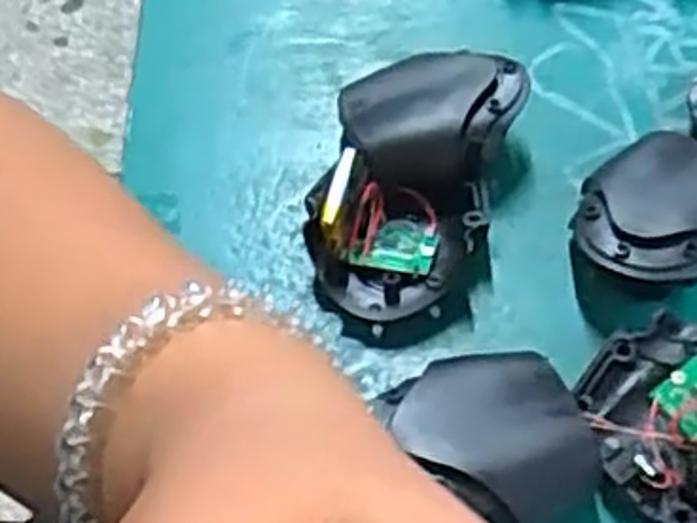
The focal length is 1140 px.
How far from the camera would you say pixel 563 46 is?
1.345 ft

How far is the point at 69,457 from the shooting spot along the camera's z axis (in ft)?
0.67

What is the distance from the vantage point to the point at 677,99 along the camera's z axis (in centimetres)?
39.1

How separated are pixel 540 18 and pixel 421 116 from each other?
0.09m

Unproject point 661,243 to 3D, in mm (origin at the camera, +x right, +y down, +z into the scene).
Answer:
(88, -5, 326)

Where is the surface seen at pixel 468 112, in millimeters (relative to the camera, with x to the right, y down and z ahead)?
(37, -47, 358)

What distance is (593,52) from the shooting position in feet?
1.33

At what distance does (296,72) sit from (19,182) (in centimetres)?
15.8

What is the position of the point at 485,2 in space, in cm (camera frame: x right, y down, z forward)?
(5.1, -9.6, 42.5)

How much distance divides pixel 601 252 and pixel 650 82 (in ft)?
0.31

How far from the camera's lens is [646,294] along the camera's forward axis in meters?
0.34

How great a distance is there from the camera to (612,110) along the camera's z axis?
39.0 cm

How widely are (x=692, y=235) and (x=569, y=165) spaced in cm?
6.2

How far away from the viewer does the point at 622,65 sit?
0.40m

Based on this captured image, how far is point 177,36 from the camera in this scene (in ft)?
1.38

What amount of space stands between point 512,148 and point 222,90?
104 millimetres

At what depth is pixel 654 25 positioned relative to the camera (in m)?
0.41
